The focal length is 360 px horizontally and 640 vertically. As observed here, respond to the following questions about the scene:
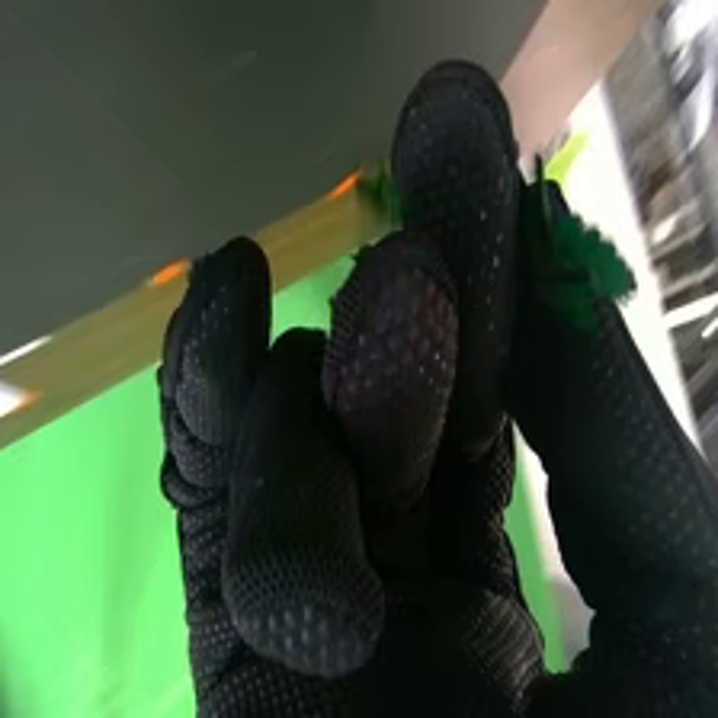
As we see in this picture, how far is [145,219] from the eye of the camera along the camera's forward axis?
0.22 m

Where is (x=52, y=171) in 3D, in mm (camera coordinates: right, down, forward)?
(-141, -47, 163)

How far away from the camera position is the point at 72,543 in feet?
3.26

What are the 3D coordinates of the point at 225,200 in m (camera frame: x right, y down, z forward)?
(-0.093, -0.060, 0.246)

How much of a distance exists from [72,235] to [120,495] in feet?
3.35

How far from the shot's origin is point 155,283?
0.27 metres

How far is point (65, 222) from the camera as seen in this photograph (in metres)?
0.19

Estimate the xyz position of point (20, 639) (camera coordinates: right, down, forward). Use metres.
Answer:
(-0.904, 0.422, 0.954)

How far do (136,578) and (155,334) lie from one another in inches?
35.94

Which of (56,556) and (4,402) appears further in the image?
(56,556)

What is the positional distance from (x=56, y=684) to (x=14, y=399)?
100.0cm

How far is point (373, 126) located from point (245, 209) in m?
0.10

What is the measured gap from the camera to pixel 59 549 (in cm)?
98.7

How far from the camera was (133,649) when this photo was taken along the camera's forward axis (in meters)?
1.02

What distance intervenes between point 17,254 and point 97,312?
0.240 feet

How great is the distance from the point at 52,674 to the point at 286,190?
117.7 centimetres

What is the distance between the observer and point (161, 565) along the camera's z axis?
1.04m

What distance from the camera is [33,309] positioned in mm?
222

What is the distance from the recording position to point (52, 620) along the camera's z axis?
0.97m

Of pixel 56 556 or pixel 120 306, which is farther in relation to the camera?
pixel 56 556
